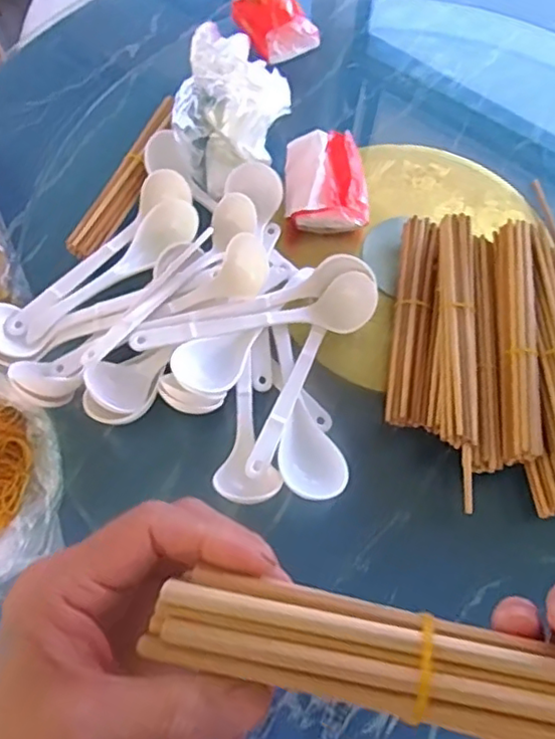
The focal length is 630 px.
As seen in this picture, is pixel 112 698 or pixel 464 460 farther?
pixel 464 460

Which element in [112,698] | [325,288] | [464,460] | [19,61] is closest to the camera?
[112,698]

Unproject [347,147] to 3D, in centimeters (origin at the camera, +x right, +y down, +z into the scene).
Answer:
(9.1, -29.1, 82.0)

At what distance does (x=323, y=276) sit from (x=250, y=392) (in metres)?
0.165

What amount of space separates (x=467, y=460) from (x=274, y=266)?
12.20 inches

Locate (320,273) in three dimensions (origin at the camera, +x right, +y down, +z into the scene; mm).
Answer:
(51, -114, 752)

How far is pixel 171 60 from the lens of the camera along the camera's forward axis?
97.7 cm

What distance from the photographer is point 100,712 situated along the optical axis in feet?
0.728

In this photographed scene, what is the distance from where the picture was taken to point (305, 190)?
78.8 cm

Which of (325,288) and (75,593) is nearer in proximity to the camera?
(75,593)

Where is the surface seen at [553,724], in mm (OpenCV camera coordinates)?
(87, 111, 205)

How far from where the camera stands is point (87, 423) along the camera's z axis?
750 mm

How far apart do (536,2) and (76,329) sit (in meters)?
0.966

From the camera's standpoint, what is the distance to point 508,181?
88.2 cm

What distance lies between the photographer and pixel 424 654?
0.218 m

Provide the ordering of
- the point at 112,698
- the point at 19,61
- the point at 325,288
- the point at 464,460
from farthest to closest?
the point at 19,61 → the point at 325,288 → the point at 464,460 → the point at 112,698

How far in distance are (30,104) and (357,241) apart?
53.3 centimetres

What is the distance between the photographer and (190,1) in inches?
40.86

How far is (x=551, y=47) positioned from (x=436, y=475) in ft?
2.473

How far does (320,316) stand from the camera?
29.45 inches

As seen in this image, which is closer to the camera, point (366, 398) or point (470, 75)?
point (366, 398)

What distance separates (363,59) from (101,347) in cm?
65.5

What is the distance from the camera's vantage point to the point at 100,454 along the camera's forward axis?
2.433ft
